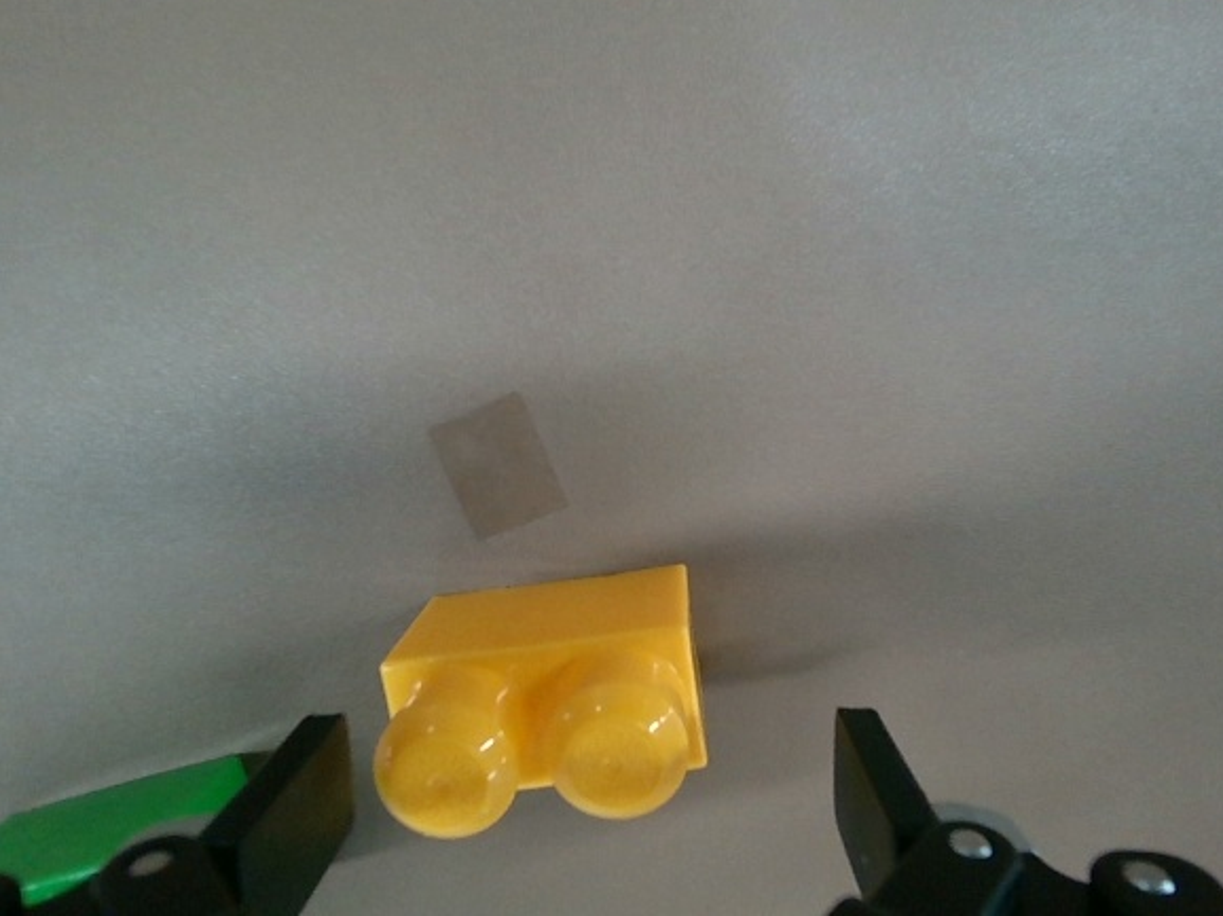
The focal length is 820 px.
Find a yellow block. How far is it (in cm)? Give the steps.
Location: (559, 684)
Edges: (390, 721), (699, 686)
Span in the image = √((699 - 390)² + (721 - 686)²) = 311 px
Actual span ≈ 5.9 cm
Depth = focal length × actual span / span in the image = 820 × 5.9 / 311 = 15.6 cm
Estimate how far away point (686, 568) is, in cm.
19.6
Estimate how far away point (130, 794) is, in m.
0.20
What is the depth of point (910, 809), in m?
0.12
